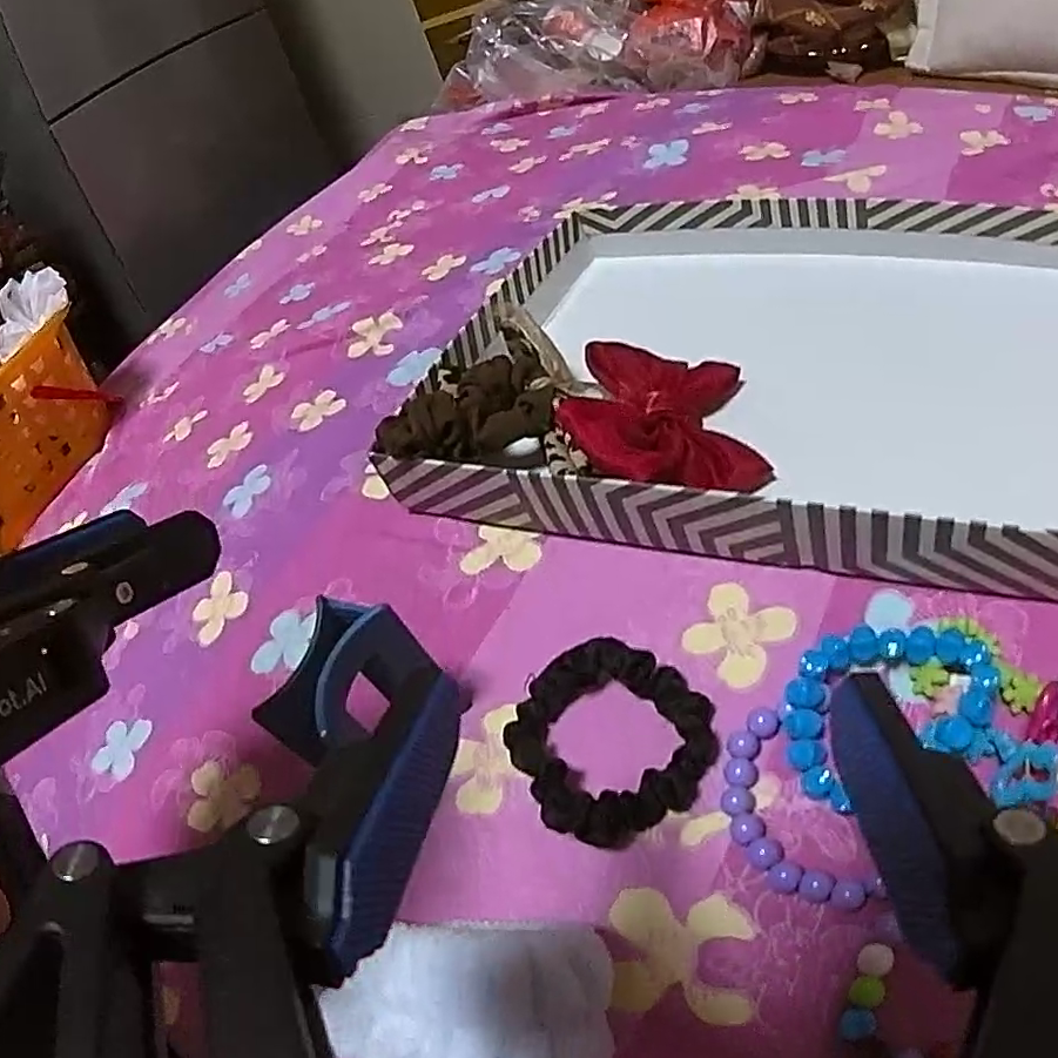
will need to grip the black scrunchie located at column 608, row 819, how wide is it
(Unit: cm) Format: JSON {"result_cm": 5.8}
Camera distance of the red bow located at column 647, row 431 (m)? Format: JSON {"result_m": 0.273}
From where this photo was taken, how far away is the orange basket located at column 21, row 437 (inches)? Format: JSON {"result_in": 16.7}
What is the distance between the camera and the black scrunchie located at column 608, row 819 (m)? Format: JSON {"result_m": 0.191}
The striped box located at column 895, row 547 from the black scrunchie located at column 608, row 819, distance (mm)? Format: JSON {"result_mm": 120}
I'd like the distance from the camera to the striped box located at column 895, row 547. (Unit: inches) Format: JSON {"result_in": 8.5}
